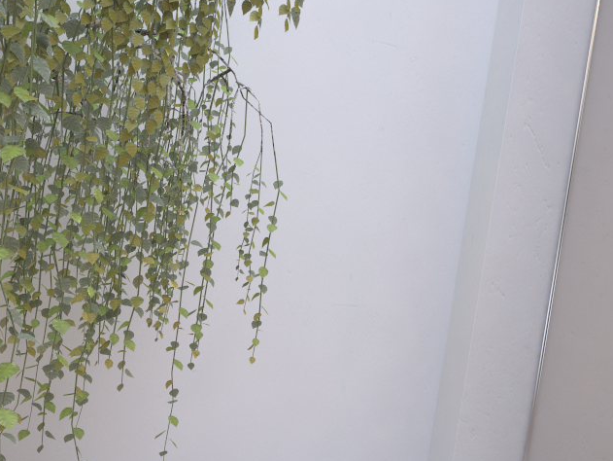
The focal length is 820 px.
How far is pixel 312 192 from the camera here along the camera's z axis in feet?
9.11

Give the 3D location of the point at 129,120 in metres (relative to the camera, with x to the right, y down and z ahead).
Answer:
(-0.29, -0.18, 1.53)

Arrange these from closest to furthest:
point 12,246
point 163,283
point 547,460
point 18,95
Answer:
point 18,95 < point 12,246 < point 163,283 < point 547,460

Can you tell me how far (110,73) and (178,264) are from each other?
748 millimetres

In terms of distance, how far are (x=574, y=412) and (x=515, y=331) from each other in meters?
0.37

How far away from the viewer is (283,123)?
9.04 ft

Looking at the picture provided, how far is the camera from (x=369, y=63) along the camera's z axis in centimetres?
284

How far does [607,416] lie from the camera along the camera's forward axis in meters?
2.39

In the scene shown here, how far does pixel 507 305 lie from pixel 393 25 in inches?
40.1

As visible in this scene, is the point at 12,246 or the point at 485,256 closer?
the point at 12,246

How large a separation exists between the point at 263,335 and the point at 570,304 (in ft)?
3.35

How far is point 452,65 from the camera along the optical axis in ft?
9.60

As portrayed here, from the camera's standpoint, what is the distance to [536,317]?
9.21ft

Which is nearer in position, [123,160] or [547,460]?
[123,160]

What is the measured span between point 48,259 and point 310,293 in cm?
75

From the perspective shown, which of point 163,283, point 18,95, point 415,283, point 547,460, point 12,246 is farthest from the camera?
point 415,283

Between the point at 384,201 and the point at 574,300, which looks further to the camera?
the point at 384,201

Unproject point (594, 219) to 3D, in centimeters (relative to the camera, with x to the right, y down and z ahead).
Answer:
(94, -5, 266)

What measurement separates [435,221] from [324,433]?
821 mm

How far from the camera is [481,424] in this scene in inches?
108

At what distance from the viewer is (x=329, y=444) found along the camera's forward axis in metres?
2.78

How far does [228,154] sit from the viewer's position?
8.88 ft

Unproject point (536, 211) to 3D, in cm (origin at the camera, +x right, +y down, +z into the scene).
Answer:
(78, -8, 281)
